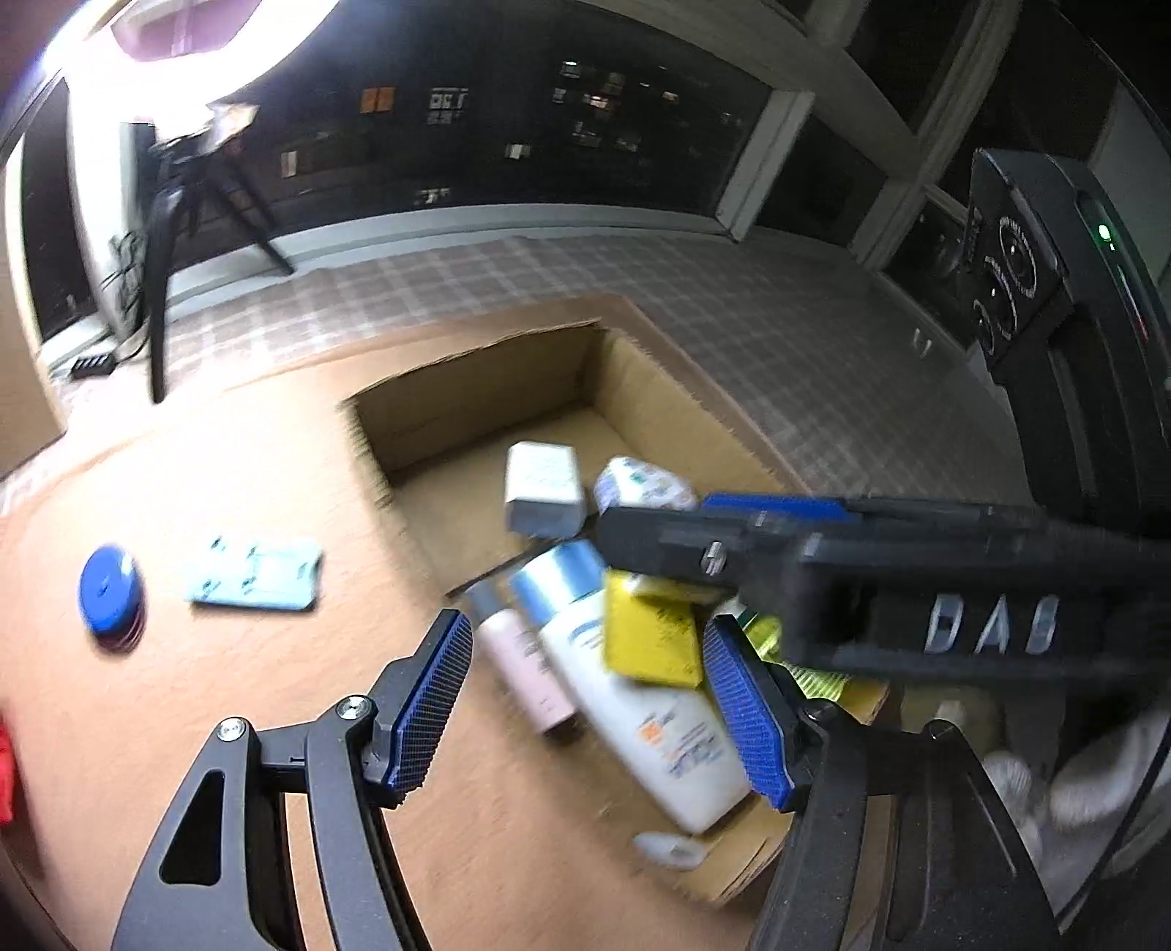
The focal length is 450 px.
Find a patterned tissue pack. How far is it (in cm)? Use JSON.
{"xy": [645, 482], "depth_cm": 22.3}
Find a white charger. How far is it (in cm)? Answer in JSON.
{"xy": [544, 482], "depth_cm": 21.4}
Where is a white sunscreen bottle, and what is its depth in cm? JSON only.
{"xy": [659, 718], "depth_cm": 16.3}
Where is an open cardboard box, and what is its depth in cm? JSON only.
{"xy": [645, 381], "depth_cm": 26.0}
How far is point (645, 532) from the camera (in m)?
0.100
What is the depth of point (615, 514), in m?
0.108
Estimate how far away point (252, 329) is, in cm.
27.5
